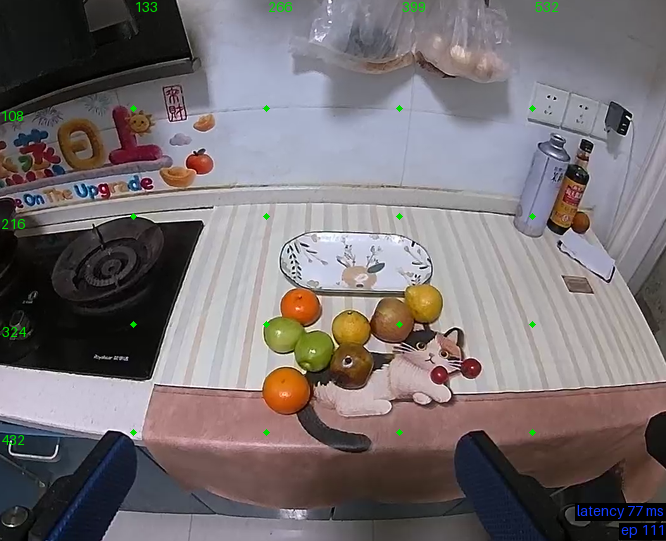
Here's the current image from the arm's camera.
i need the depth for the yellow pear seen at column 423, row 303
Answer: Roughly 608 mm.
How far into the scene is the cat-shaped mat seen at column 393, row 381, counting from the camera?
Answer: I'd say 556 mm.
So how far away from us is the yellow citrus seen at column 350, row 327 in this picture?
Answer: It's about 574 mm away.
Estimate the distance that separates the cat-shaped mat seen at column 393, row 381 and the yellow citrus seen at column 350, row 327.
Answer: Estimated: 103 mm.
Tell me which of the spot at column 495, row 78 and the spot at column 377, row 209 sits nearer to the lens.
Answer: The spot at column 495, row 78, it seems.
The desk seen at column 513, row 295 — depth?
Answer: About 697 mm.
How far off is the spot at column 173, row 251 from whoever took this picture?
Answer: The depth is 750 mm.
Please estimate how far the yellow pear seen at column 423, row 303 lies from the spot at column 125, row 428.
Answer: I'd say 498 mm.
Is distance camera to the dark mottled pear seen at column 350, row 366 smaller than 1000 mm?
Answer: yes
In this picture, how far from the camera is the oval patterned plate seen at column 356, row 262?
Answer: 734 mm or so.
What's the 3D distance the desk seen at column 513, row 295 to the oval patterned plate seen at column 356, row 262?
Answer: That's roughly 314 mm.
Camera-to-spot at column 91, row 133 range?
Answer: Somewhere near 719 mm.
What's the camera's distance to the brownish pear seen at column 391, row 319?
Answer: 582 mm or so.
